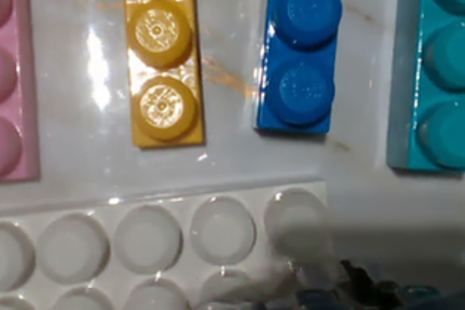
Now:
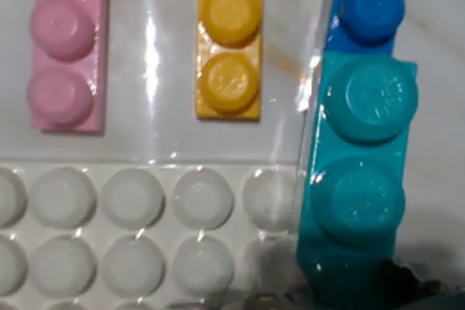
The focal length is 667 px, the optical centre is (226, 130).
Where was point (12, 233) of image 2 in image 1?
out of view
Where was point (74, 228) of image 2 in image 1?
[11, 289]
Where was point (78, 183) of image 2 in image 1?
[13, 239]
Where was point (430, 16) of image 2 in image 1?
[378, 9]
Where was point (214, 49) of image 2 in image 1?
[146, 73]
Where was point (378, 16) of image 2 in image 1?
[314, 19]
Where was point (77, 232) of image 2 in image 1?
[18, 292]
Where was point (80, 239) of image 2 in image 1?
[22, 300]
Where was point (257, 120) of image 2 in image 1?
[203, 143]
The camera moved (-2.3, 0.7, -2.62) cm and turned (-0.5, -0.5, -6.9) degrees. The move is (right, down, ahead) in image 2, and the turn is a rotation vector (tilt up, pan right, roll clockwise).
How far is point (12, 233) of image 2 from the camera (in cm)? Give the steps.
Match in image 1: out of view, so can't triangulate
Estimated depth ≈ 31.0 cm
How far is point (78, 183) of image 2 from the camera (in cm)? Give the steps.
Match in image 1: (13, 239)
Lens distortion: small
Without the rotation = (13, 239) rotated by (0.5, 0.5, 6.9) degrees = (8, 207)
Disparity in x = 8 - 78 = -70 px
Pixels from centre = 8 - 226 = -218 px
Depth = (focal length · move right - pixels from centre · move ahead) / disparity = (667 · (-2.3) - (-218) · (-2.62)) / (-70) = (-1534.1 - 571.16) / (-70) = -2105.26 / (-70) = 30.1 cm
